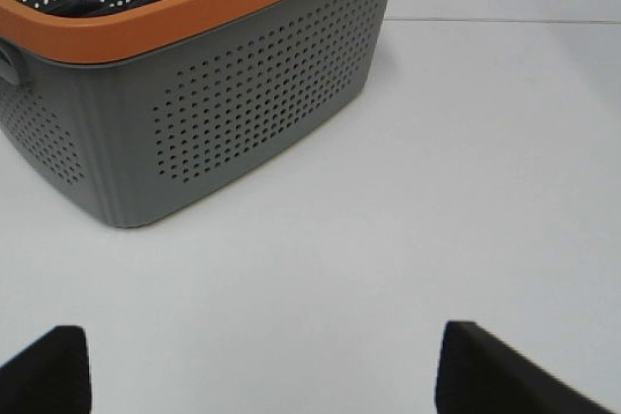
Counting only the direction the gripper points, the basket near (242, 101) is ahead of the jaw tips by 13.4in.
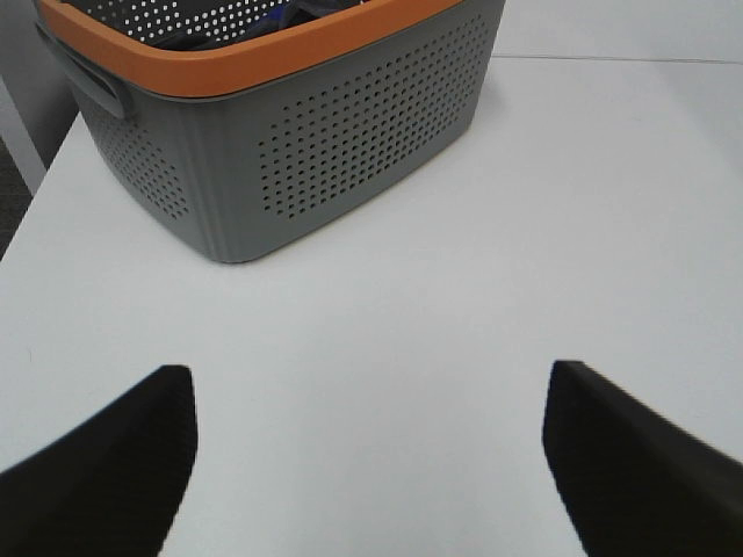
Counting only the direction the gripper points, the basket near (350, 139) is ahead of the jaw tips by 13.5in.
